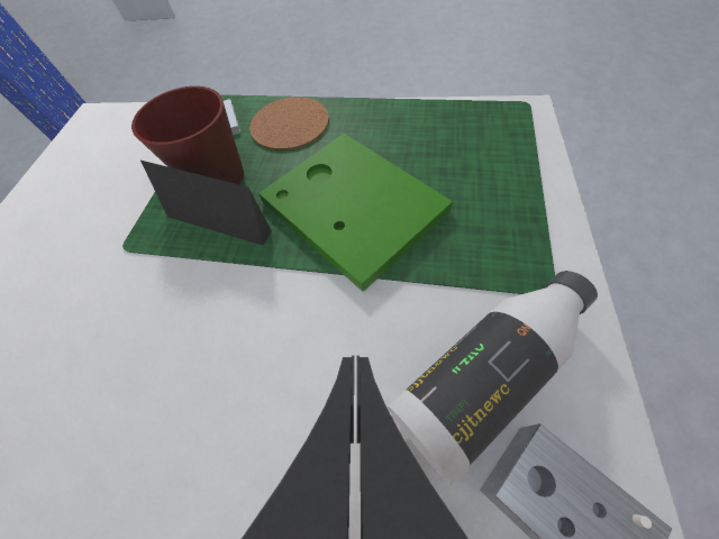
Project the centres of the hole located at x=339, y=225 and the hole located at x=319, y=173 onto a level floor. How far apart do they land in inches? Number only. 3
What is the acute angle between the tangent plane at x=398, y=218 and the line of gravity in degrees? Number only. 90
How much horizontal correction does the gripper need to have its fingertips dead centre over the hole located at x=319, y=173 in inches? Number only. 9
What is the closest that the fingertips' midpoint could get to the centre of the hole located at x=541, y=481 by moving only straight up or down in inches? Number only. 4
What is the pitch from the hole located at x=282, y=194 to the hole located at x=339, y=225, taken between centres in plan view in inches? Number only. 3
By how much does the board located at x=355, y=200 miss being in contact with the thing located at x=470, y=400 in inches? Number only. 3
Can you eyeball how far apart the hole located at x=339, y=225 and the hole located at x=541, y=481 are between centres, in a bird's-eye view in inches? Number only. 9
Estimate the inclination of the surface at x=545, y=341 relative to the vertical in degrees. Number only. 71
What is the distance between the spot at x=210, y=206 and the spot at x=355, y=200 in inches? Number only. 5
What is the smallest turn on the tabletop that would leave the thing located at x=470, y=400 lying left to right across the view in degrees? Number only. 39
